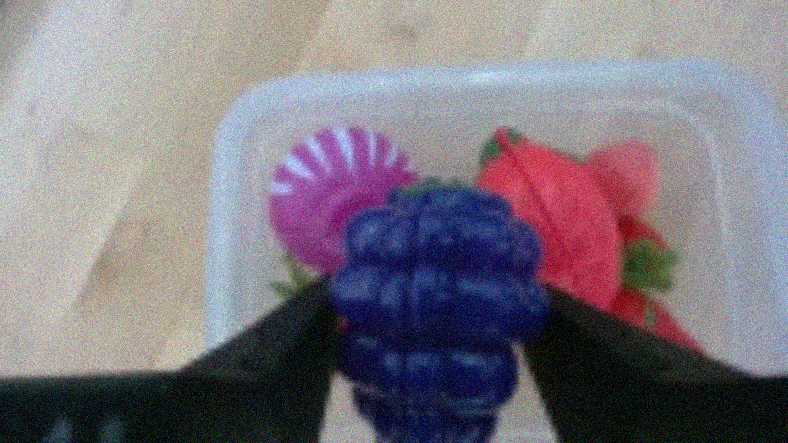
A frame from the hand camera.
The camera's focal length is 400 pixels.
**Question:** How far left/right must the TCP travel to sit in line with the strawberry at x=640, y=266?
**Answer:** Right 78 millimeters.

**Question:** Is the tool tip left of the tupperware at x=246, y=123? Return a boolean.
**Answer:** False

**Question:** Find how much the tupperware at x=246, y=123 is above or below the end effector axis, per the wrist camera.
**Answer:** Up 42 millimeters.

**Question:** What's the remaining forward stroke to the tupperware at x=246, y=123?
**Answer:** 36 millimeters.

